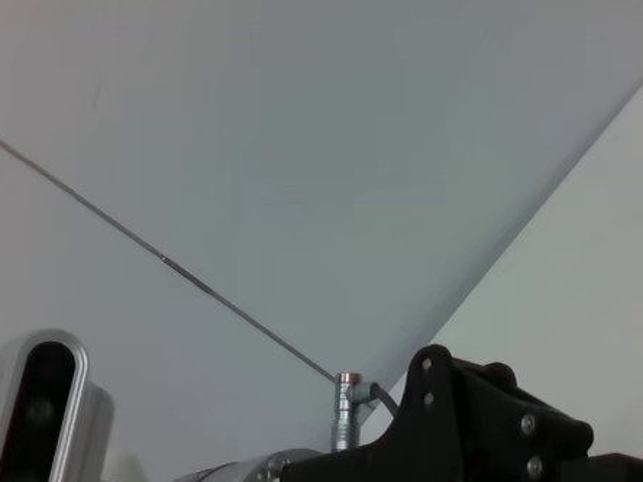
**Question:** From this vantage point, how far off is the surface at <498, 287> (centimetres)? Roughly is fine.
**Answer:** around 68 centimetres

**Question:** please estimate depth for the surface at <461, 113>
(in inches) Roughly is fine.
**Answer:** around 27 inches

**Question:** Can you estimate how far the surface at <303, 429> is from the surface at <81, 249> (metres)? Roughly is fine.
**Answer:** around 0.23 metres

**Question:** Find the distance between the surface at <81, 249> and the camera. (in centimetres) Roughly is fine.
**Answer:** around 64 centimetres

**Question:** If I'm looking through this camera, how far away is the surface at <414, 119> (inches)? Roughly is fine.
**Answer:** around 27 inches

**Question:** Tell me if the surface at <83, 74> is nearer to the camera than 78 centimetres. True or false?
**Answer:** true

